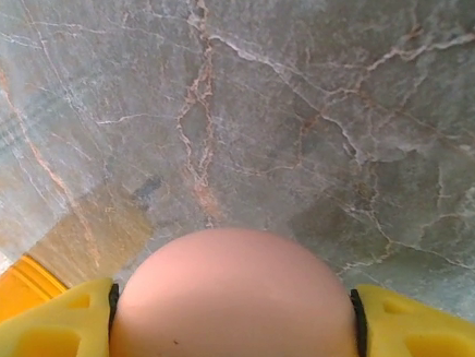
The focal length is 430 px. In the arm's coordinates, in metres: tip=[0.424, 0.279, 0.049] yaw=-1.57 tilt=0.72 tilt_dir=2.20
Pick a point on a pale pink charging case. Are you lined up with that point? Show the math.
Pale pink charging case: at (235, 316)
Going straight down, the gripper lands at: (309, 219)
Error right in the image ~ 0.004 m
Error up in the image ~ 0.022 m (measured parallel to the ground, though from here the point appears below the landing spot)
Image right, in the arm's axes = (cos(yaw), sin(yaw)) = (cos(-1.57), sin(-1.57)) = (0.001, -1.000)
Image up, in the arm's axes = (-sin(yaw), cos(yaw)) = (1.000, 0.001)
Move = error right * image right + error up * image up = 0.004 * (0.001, -1.000) + 0.022 * (1.000, 0.001) = (0.022, -0.004) m
New position = tip + move = (0.424, 0.279) + (0.022, -0.004) = (0.446, 0.275) m
Length of the move = sqrt(0.022**2 + (-0.004)**2) = 0.022 m
Lined up (within 0.02 m)? 0.022 >= 0.02, so no
